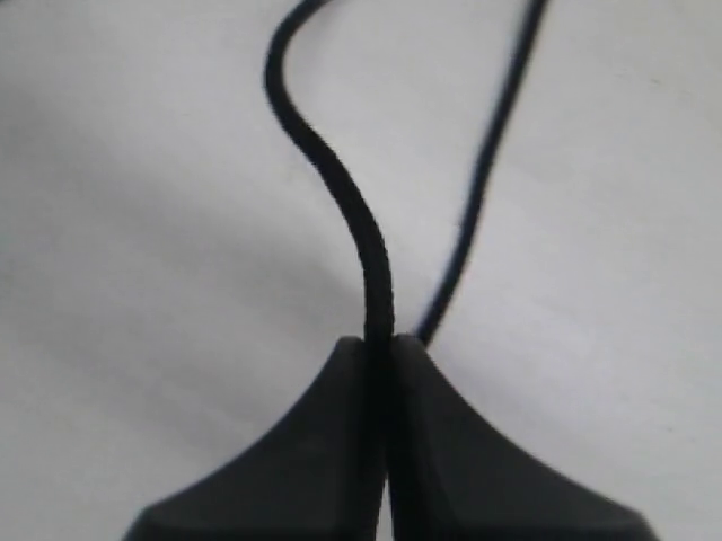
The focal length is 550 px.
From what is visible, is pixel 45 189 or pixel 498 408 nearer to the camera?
pixel 45 189

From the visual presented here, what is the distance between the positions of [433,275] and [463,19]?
108 millimetres

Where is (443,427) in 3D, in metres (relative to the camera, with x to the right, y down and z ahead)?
(0.012, 0.025, 0.079)

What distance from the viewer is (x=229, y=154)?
8.90 inches

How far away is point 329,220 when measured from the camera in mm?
232

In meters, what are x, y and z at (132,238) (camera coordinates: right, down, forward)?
(-0.091, -0.004, 0.223)

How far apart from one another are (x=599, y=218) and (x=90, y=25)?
224 mm

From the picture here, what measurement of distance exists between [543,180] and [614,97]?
4.8 cm

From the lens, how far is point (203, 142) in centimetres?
22.4

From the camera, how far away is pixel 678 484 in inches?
10.09

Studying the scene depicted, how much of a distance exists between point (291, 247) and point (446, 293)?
0.226ft

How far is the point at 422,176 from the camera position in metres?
0.236

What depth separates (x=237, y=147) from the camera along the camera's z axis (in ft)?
0.742

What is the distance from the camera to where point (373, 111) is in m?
0.232

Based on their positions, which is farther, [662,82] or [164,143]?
[662,82]

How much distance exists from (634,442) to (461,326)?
9.7 cm

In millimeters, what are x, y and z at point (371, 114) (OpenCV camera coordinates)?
(5, -56, 232)

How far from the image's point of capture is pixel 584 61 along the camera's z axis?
0.242 metres

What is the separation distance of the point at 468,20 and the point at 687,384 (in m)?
0.189

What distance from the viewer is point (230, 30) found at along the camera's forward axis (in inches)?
8.82

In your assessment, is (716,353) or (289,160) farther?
(716,353)
